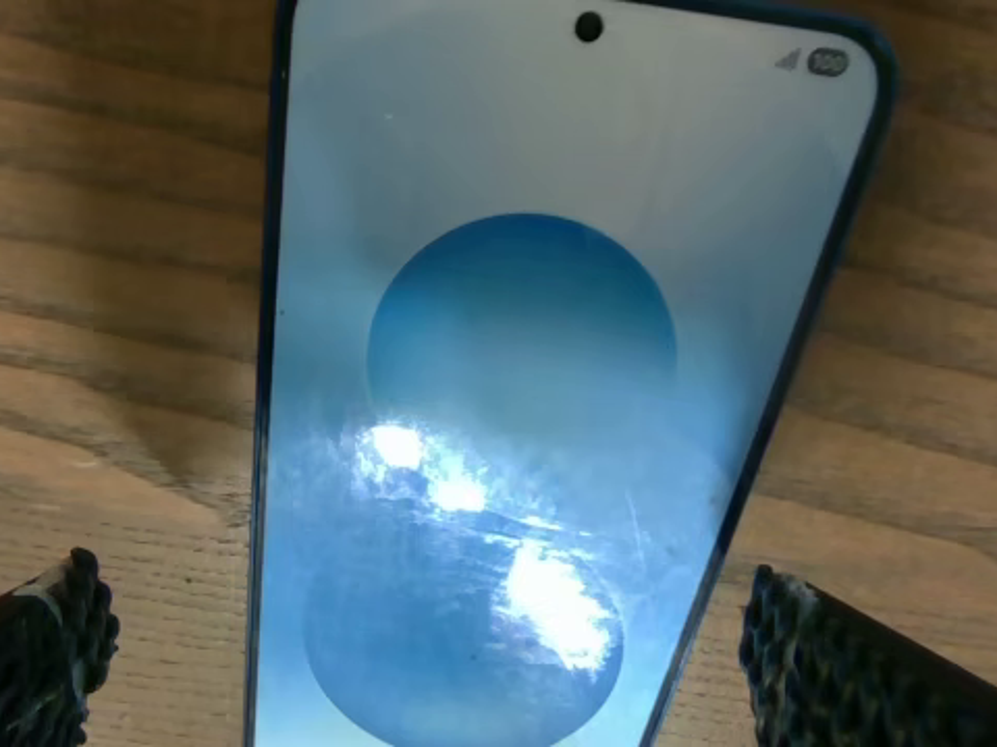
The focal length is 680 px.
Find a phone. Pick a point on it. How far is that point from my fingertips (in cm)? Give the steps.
Where the fingertips would meet: at (425, 612), depth ≈ 9.5 cm
Phone: at (572, 167), depth ≈ 8.7 cm
Forward = object depth − fingertip depth = 8.7 − 9.5 = -0.8 cm
Right of the fingertips ≈ 1.9 cm
Down from the fingertips ≈ -6.1 cm
Distance = √(forward² + right² + down²) = √((-0.8)² + 1.9² + (-6.1)²) = 6.4 cm
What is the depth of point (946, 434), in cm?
10.6
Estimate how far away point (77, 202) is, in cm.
9.9
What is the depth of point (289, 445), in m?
0.10
